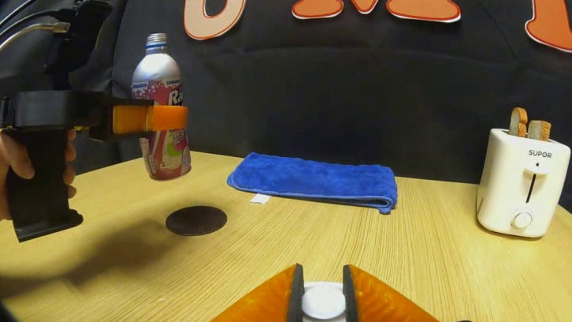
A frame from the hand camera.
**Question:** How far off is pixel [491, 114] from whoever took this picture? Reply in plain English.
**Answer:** It's roughly 383 millimeters from the lens.

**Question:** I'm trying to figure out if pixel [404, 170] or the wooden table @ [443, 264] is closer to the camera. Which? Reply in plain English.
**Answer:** It's the wooden table @ [443, 264].

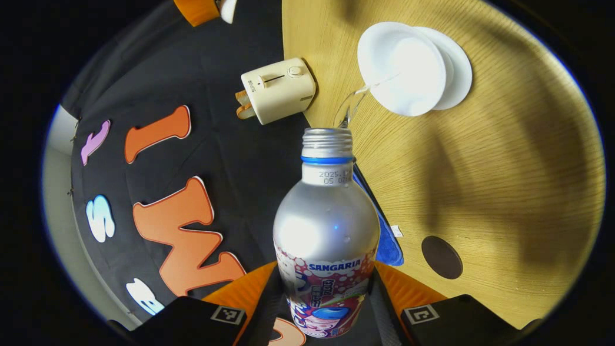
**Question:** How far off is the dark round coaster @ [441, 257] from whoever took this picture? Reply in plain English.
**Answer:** It's roughly 216 millimeters from the lens.

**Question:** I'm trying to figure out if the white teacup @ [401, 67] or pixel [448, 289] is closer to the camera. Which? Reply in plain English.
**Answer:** It's the white teacup @ [401, 67].

